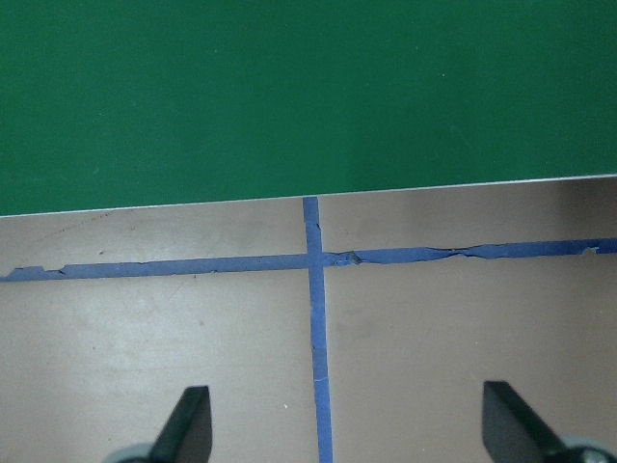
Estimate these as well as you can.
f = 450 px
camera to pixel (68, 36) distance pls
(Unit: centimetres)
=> roughly 22.4cm
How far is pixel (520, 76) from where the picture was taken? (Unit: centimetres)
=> roughly 21.3cm
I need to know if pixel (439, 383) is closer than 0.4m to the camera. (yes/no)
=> yes
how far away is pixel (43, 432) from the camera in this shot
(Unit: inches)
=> roughly 13.0in
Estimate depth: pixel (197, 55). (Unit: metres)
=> roughly 0.221m
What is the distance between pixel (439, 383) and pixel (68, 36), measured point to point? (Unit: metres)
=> roughly 0.303m
